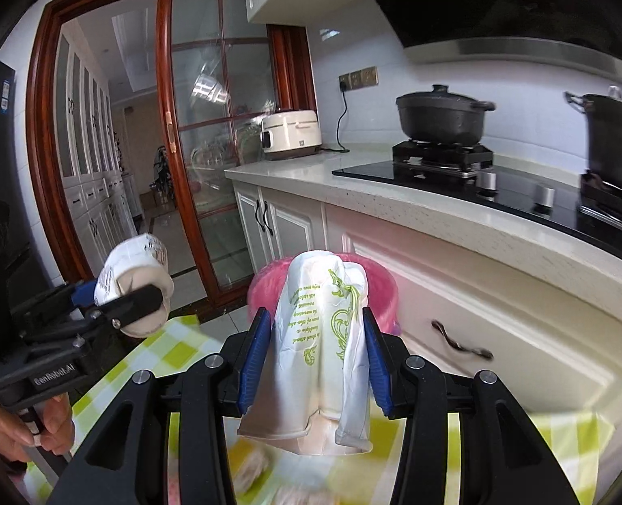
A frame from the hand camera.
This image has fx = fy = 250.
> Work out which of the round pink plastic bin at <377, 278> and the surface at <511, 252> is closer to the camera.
The surface at <511, 252>
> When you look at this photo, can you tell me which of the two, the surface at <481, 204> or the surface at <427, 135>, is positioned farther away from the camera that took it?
The surface at <427, 135>
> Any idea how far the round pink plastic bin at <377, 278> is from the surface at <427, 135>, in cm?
34.6 cm
